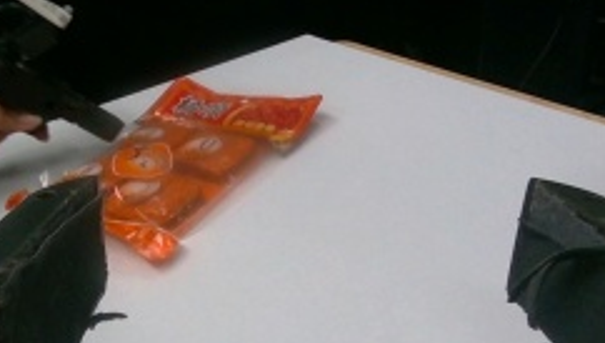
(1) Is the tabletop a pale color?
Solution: Yes, the tabletop is white or light grey.
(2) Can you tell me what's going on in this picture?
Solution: An orange, partly see-through package lies on a pale tabletop against a dark background, with two dark gripper fingers at the lower edges and part of a hand near a black object at the left.
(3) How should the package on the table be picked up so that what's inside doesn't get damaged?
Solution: Grip it gently by a flat sealed end and avoid squeezing the middle.
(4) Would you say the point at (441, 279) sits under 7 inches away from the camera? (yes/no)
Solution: no
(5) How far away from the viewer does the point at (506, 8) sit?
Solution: 61.3 inches
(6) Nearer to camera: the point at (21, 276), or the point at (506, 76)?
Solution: the point at (21, 276)
